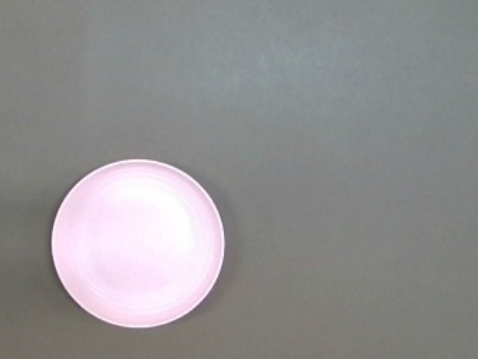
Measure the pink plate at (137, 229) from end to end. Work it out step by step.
Actual size ~ 19.6 cm
Edges: (52, 243), (223, 243)
Size in pixels = 223 - 52 = 171 px
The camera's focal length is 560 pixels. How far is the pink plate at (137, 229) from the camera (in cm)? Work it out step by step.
Depth = focal length * actual size / size in pixels = 560 * 19.6 / 171 = 64.2 cm
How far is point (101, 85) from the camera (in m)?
0.629
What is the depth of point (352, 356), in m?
0.685
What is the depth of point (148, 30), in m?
0.622
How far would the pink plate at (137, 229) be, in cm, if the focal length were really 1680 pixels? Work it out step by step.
Depth = focal length * actual size / size in pixels = 1680 * 19.6 / 171 = 192.6 cm
